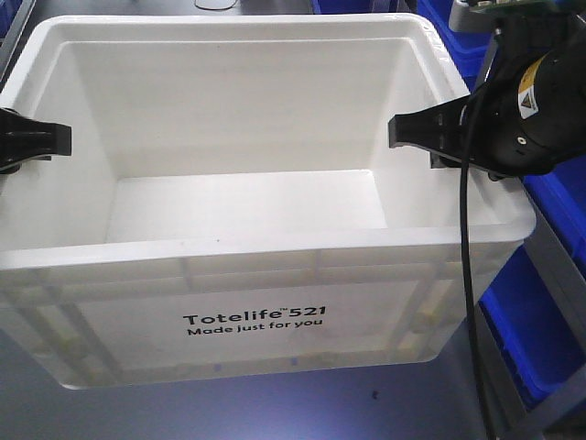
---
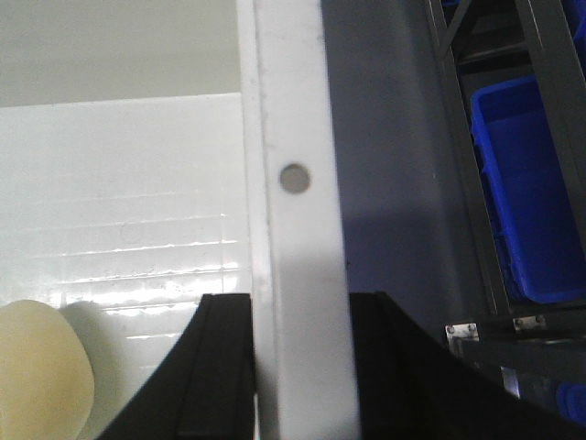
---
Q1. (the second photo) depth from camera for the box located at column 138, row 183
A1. 30.8 cm

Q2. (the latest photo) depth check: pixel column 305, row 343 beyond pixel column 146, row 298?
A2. no

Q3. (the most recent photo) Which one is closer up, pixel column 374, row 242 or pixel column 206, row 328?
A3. pixel column 206, row 328

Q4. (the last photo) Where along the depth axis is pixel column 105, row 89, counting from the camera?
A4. 29.9 cm

